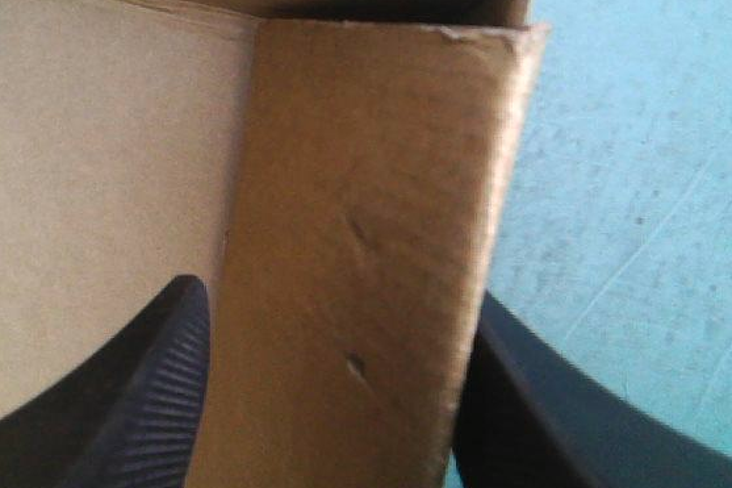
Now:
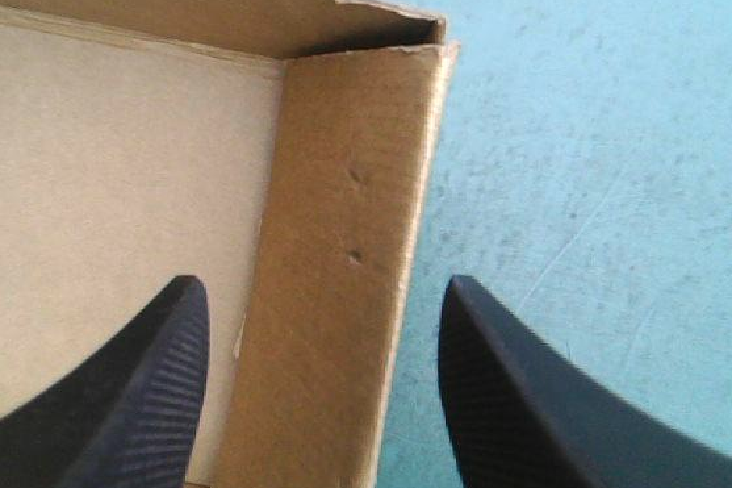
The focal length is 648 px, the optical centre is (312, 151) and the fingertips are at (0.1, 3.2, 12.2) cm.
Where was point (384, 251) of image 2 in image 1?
[407, 383]
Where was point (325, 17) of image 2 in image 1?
out of view
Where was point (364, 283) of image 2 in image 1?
[373, 422]
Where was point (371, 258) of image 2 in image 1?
[384, 384]
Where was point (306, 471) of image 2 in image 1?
out of view
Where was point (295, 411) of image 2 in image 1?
out of view
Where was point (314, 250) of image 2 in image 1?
[295, 324]
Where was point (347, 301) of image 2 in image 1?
[346, 437]
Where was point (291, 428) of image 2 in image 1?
out of view
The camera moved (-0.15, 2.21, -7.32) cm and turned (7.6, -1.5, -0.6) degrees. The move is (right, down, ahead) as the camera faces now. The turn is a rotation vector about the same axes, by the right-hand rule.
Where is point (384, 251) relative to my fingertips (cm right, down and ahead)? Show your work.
In image 1: (407, 383)
Lens distortion: small
Corrected for the turn = (407, 383) rotated by (-7.6, 1.5, 0.6) degrees = (428, 488)
Shift in y = 488 - 251 = 237 px
Pixels from centre = 488 - 151 = 337 px
Depth = (focal length * move down - pixels from centre * move ahead) / shift = (648 * 2.21 - 337 * (-7.32)) / 237 = (1432.08 - (-2466.84)) / 237 = 3898.92 / 237 = 16.5 cm
Right of the camera = (x - centre x) * depth / focal length = (384 - 312) * 16.5 / 648 = 1.8 cm
Down from the camera = (y - centre y) * depth / focal length = (251 - 151) * 16.5 / 648 = 2.5 cm
From the fingertips = (right, down, depth) - fingertips = (1.8, 2.5, 16.5) - (0.1, 3.2, 12.2) = (1.7, -0.7, 4.3) cm
Between the fingers? no
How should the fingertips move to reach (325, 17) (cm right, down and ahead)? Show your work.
In image 1: out of view, so can't triangulate
Depth: about 18.4 cm
Right of the camera = (x - centre x) * depth / focal length = (325 - 312) * 18.4 / 648 = 0.4 cm
Down from the camera = (y - centre y) * depth / focal length = (17 - 151) * 18.4 / 648 = -3.8 cm
From the fingertips = (right, down, depth) - fingertips = (0.4, -3.8, 18.4) - (0.1, 3.2, 12.2) = (0.3, -7.0, 6.2) cm
Between the fingers? no
